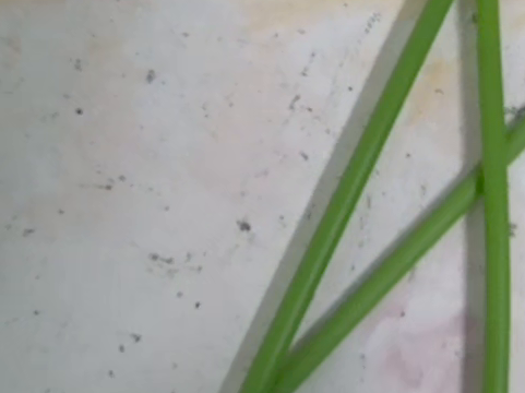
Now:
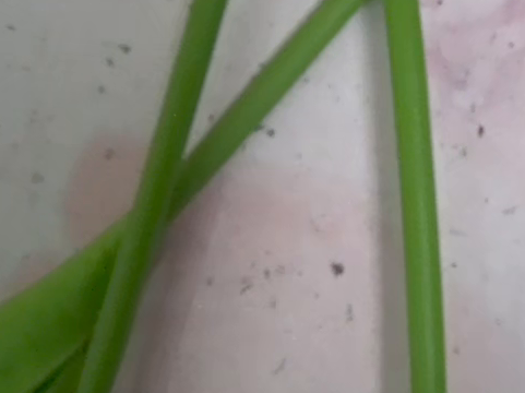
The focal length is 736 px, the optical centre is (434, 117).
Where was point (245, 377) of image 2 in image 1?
out of view
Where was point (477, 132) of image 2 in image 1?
out of view
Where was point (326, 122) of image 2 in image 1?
out of view
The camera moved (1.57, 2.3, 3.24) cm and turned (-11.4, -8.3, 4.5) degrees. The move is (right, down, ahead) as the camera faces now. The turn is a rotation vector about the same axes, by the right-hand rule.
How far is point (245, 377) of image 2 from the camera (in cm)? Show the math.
Match in image 1: out of view, so can't triangulate
Depth ~ 10.9 cm
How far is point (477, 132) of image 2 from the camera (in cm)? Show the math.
Match in image 1: out of view, so can't triangulate
Depth ~ 11.2 cm
